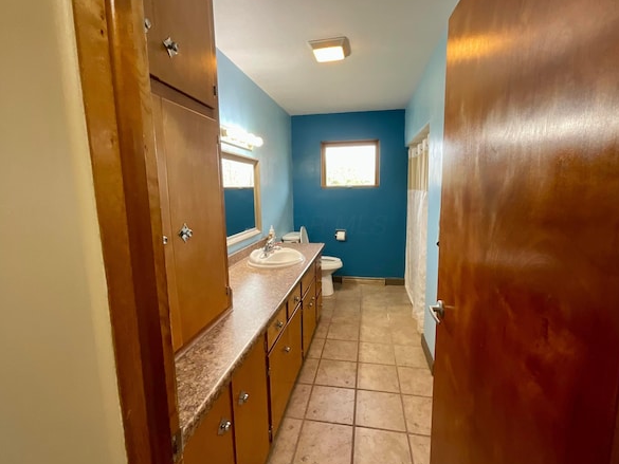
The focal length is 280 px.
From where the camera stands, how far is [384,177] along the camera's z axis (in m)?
3.84

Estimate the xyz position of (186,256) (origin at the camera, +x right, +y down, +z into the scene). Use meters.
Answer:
(-0.47, 0.09, 1.09)

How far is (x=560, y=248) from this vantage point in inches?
19.7

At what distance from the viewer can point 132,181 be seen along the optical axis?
0.46m

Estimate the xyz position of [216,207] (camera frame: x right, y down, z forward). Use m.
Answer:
(-0.41, -0.11, 1.26)

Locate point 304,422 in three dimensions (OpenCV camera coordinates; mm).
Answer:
(-28, 1191, 1779)

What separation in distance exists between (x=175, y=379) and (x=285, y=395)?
1.32 metres

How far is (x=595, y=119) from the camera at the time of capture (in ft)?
1.37

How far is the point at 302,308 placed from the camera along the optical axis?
6.98 ft

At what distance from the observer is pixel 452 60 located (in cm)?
100

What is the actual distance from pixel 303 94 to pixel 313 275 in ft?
6.64

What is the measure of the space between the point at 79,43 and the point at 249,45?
6.46 feet

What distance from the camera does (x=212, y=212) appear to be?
1.24 metres

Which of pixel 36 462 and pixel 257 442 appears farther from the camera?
pixel 257 442

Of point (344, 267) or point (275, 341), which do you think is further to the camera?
point (344, 267)

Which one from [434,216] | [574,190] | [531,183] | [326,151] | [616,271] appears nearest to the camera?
[616,271]

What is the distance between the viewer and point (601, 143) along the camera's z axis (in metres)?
0.41

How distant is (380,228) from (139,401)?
3.73 m

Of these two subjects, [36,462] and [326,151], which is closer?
[36,462]

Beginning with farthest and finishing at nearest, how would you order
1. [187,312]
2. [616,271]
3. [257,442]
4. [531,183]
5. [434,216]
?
[434,216]
[257,442]
[187,312]
[531,183]
[616,271]

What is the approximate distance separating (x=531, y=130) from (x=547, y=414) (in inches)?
22.5

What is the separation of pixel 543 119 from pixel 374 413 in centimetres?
191

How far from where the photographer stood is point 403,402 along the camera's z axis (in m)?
1.91
